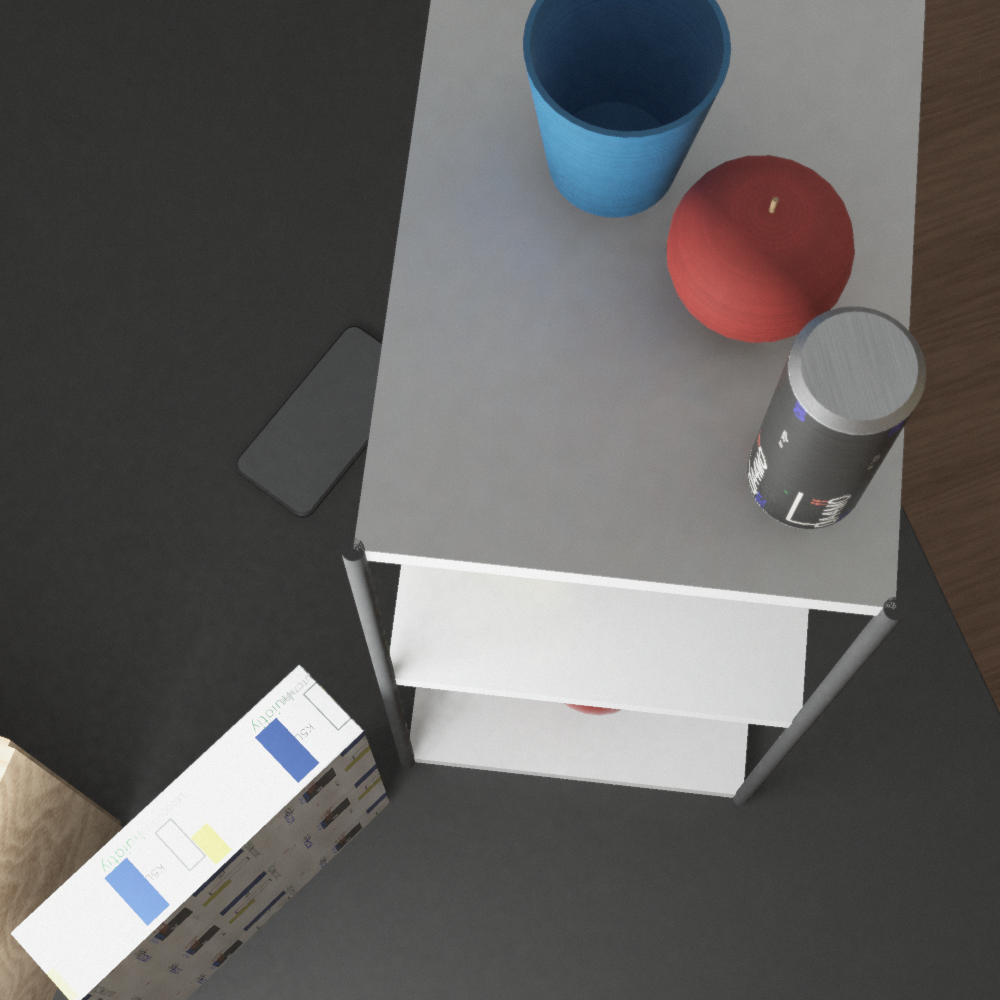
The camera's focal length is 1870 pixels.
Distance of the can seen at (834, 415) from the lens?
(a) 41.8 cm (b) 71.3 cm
b
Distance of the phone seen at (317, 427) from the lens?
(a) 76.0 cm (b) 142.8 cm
b
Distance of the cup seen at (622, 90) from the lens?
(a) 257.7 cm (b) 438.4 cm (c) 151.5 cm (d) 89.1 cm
d
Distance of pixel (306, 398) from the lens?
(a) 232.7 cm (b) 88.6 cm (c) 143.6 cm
c
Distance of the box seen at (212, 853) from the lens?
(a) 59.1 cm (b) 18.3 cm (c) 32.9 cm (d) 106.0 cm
d
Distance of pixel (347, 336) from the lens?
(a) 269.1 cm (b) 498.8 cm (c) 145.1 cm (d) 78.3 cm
c
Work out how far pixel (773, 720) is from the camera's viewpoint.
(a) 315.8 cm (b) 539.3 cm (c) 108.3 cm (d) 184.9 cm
c
